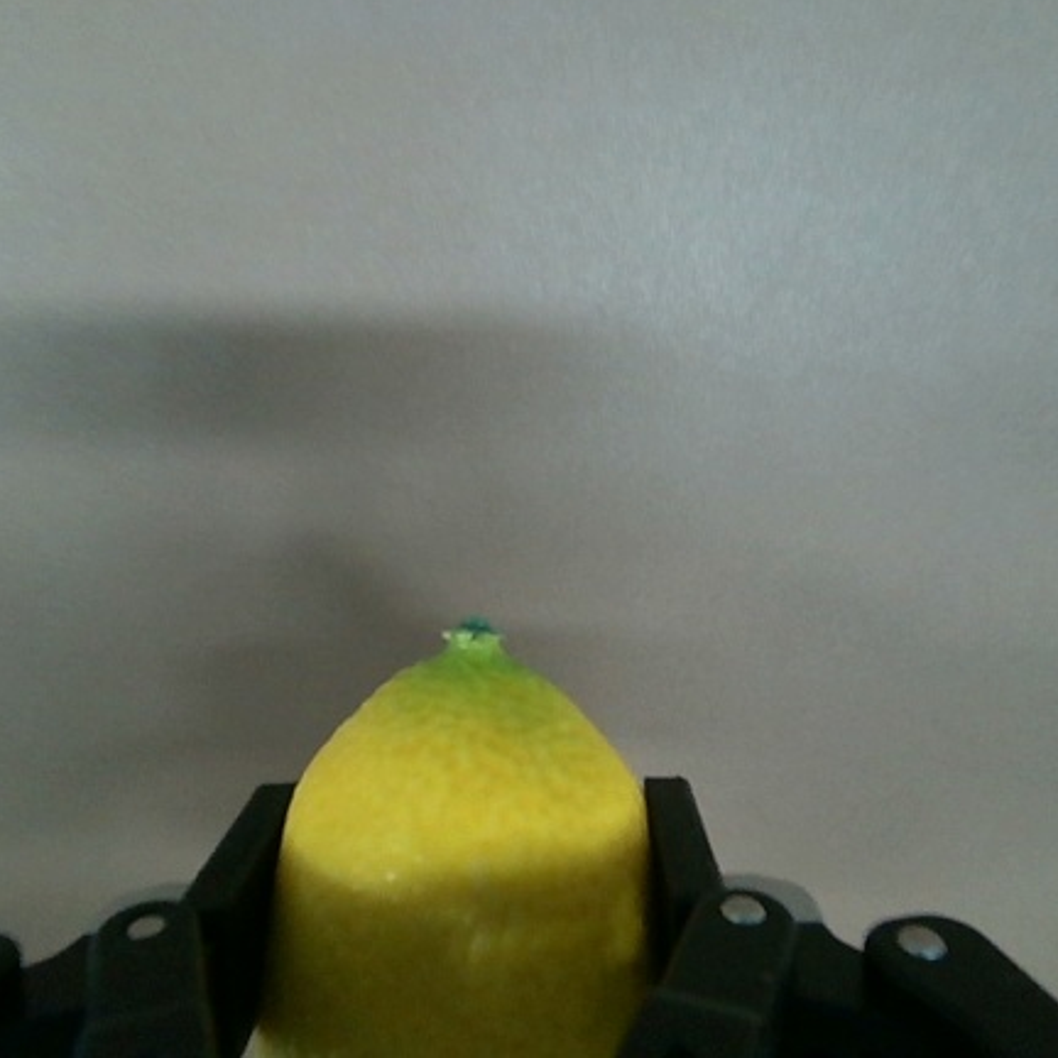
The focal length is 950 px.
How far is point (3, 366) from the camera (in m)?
0.232
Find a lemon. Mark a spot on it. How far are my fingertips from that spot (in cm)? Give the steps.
Where the fingertips would meet: at (472, 819), depth: about 16.4 cm
Lemon: at (461, 892), depth: about 12.0 cm
Forward = object depth - fingertip depth = 12.0 - 16.4 = -4.4 cm
Right of the fingertips: about 0.2 cm
Down from the fingertips: about -0.7 cm
Straight-line distance = sqrt(forward^2 + right^2 + down^2) = sqrt((-4.4)^2 + 0.2^2 + (-0.7)^2) = 4.5 cm
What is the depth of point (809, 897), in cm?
25.6
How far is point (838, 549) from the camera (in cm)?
23.9
